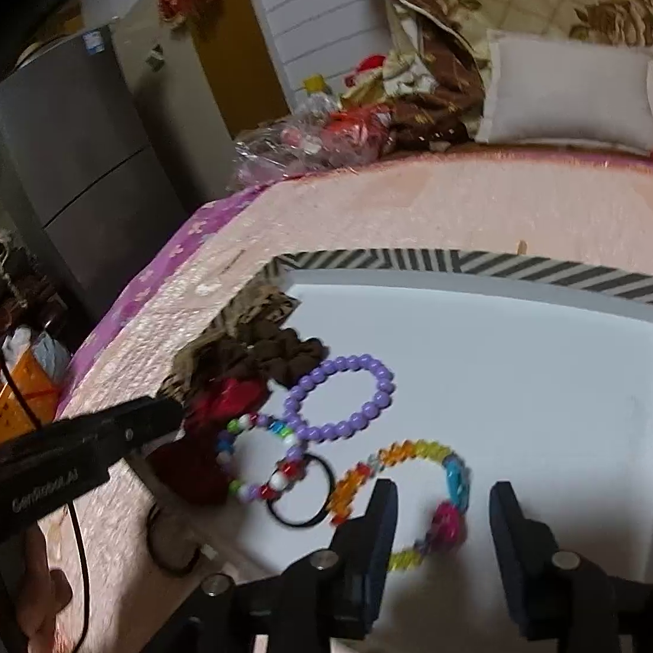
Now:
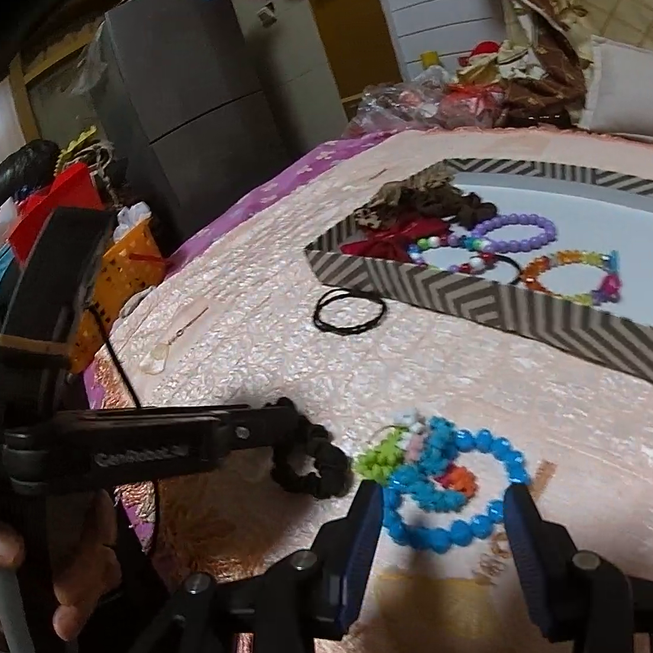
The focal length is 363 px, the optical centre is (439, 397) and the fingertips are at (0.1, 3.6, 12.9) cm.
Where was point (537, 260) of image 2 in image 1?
[351, 470]
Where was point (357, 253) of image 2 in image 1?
[158, 466]
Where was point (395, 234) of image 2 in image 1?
[202, 418]
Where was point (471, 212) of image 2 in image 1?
[285, 367]
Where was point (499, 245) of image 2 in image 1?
[311, 433]
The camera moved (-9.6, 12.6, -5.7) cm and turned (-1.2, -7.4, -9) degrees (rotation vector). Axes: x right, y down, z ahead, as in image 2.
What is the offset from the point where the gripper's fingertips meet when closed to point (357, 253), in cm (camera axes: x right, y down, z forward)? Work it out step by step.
In image 1: (158, 466)
Lens distortion: too large to triangulate
Depth by eye ~ 26.3 cm
Right of the camera ~ -6.4 cm
Down from the camera ~ -11.3 cm
From the fingertips = (right, down, depth) - fingertips = (-6.4, -11.3, 26.3) - (0.1, 3.6, 12.9) = (-6.5, -14.9, 13.4) cm
Is that point where the fingertips would close? no
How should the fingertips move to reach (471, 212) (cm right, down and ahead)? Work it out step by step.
In image 1: (285, 367)
Lens distortion: too large to triangulate
Depth by eye ~ 28.9 cm
Right of the camera ~ 2.8 cm
Down from the camera ~ -16.3 cm
From the fingertips = (right, down, depth) - fingertips = (2.8, -16.3, 28.9) - (0.1, 3.6, 12.9) = (2.7, -19.9, 16.0) cm
Is that point where the fingertips would close? no
